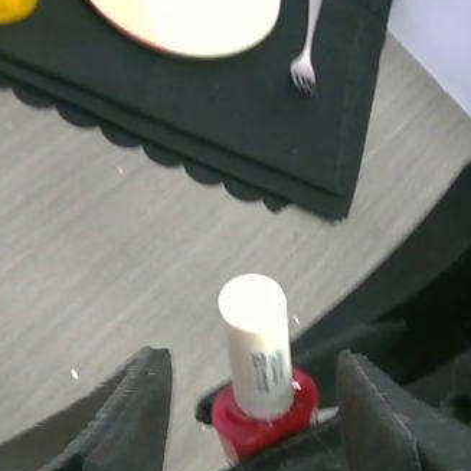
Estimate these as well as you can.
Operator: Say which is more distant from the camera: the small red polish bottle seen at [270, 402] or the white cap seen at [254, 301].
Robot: The small red polish bottle is more distant.
